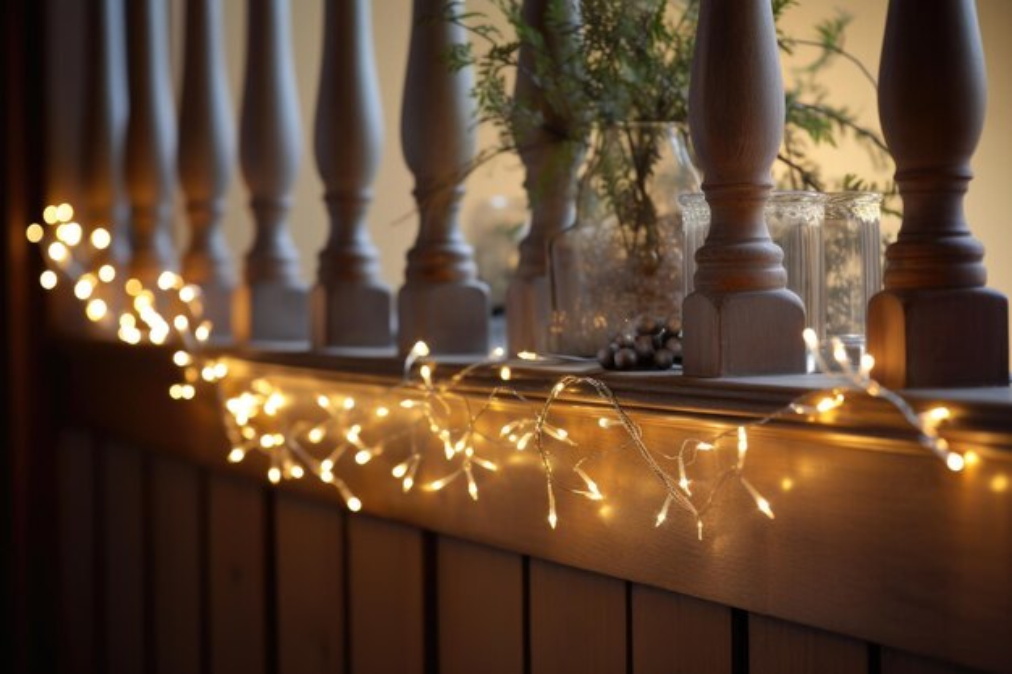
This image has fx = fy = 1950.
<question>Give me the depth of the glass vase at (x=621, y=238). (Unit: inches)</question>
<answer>66.9 in</answer>
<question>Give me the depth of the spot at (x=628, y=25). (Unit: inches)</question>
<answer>66.7 in</answer>
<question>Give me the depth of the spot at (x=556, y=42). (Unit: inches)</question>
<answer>68.3 in</answer>
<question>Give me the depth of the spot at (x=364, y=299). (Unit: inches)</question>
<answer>79.3 in</answer>
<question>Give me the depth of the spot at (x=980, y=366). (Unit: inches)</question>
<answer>54.2 in</answer>
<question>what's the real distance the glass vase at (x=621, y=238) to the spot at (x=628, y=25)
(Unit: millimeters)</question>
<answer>185 mm</answer>
